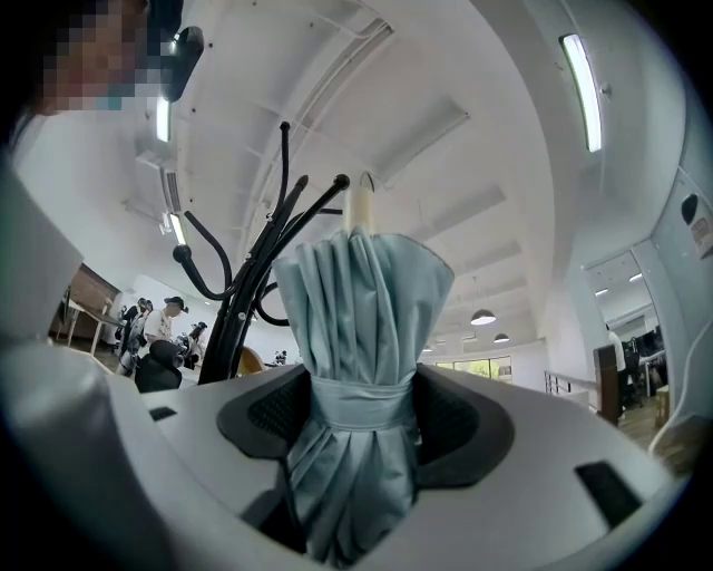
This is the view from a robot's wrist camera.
Input: Ranking the surface at (382, 196) and the surface at (325, 264) by distance from the camera, which comes out farther? Tell me briefly.
Output: I think the surface at (382, 196).
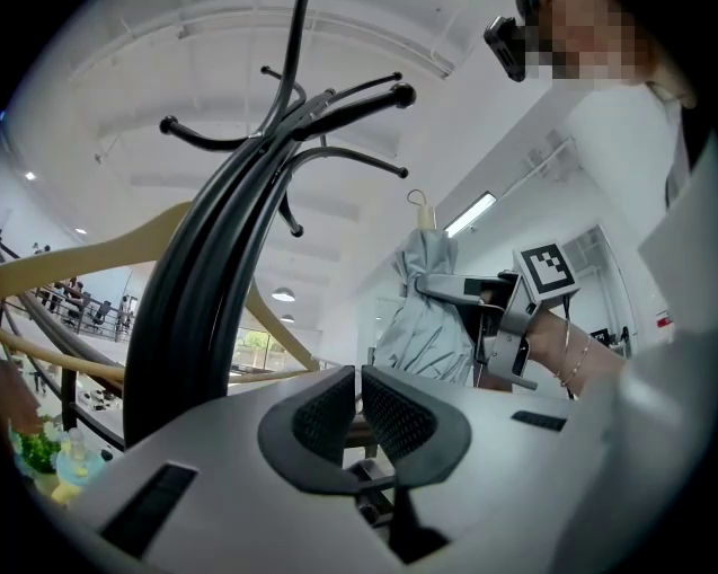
Input: Ranking the surface at (467, 222) and the surface at (340, 390) by distance from the camera, which comes out farther? Tell me briefly.
Output: I think the surface at (467, 222).
